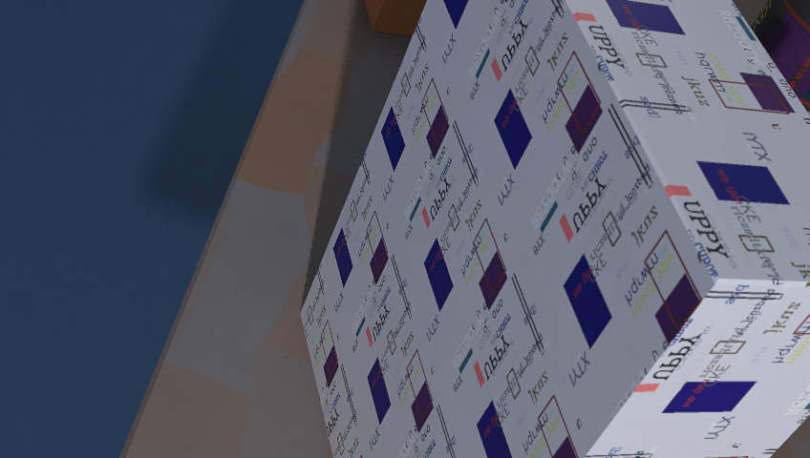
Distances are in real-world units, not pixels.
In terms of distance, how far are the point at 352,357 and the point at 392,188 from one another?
0.067m

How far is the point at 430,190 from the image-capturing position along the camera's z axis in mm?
366

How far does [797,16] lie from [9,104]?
43.55 inches

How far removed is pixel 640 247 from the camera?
0.260m

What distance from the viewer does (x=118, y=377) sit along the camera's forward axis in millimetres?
1230

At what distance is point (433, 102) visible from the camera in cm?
36.7

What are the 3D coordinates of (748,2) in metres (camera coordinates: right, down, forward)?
(0.233, -0.154, 0.803)

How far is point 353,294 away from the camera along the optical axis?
42.3 cm

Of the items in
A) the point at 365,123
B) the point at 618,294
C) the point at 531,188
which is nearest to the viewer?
the point at 618,294

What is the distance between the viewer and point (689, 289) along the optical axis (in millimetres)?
244

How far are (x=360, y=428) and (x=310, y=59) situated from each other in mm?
247

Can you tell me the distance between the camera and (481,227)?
0.332 metres

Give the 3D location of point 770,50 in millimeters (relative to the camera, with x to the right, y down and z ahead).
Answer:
(186, -91, 601)

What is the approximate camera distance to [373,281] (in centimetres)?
40.6

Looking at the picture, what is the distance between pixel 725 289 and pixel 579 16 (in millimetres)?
85

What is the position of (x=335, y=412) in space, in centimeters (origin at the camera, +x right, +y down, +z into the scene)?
(-2.5, 6.8, 43.5)

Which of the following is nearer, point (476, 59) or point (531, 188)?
point (531, 188)

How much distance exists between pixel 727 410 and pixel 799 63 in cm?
35.7

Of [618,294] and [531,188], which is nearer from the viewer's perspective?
[618,294]

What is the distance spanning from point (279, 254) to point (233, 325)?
47mm

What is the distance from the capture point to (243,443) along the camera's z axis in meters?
0.428

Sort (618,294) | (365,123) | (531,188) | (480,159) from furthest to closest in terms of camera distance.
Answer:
(365,123) → (480,159) → (531,188) → (618,294)

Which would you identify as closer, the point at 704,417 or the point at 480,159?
the point at 704,417
